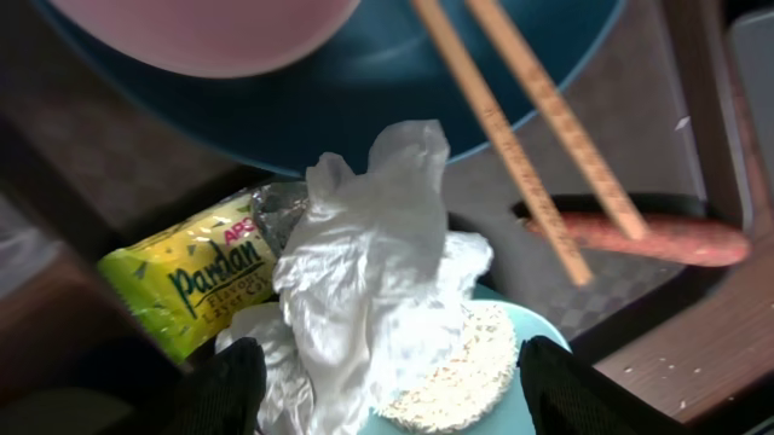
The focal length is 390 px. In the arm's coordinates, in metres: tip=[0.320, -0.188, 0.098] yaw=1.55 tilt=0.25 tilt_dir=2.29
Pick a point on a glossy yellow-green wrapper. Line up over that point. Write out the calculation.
Glossy yellow-green wrapper: pixel (191, 273)
Spot straight below the gripper: (370, 302)
Gap right in the picture ≈ -0.074 m
Gap up in the picture ≈ -0.019 m (as if seen from straight overhead; perspective puts the point's pixel above the landing spot)
Picture right, in the arm's axes = (cos(yaw), sin(yaw)) = (cos(1.55), sin(1.55)) = (0.021, 1.000)
Picture up, in the arm's axes = (-sin(yaw), cos(yaw)) = (-1.000, 0.021)
Move = gap right · picture right + gap up · picture up = -0.074 · (0.021, 1.000) + (-0.019) · (-1.000, 0.021) = (0.017, -0.074) m
Target = tip + move = (0.320, -0.188) + (0.017, -0.074) = (0.337, -0.262) m
Length of the move = √(0.017² + (-0.074)²) = 0.076 m
Lined up to begin with (within 0.02 m)? 0.076 ≥ 0.02, so no
